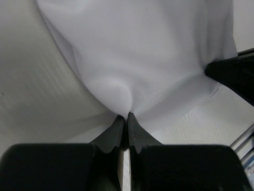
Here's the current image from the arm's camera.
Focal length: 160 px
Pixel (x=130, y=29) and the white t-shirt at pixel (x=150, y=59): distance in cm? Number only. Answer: 3.3
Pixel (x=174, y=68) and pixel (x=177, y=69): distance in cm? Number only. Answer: 0.5
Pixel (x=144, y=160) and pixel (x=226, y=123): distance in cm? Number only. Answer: 23.3
